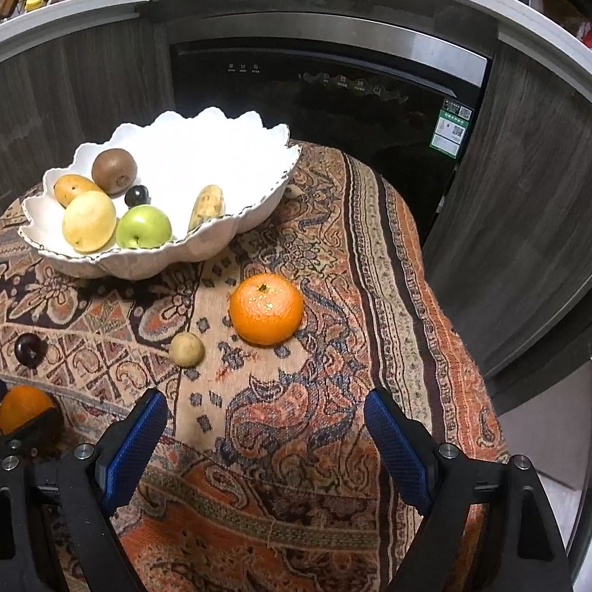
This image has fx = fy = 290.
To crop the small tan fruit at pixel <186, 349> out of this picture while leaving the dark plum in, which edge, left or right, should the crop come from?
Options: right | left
right
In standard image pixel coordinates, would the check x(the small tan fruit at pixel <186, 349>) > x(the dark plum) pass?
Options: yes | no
yes
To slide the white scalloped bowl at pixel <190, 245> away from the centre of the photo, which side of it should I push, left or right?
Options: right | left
right
